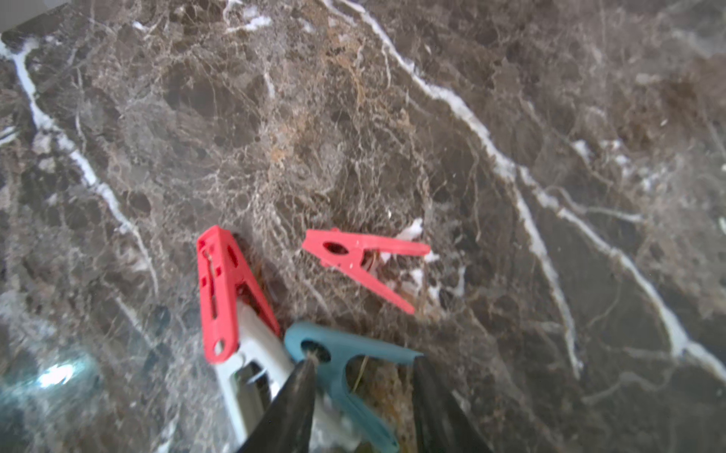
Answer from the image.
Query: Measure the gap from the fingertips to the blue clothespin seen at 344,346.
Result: 1.2 centimeters
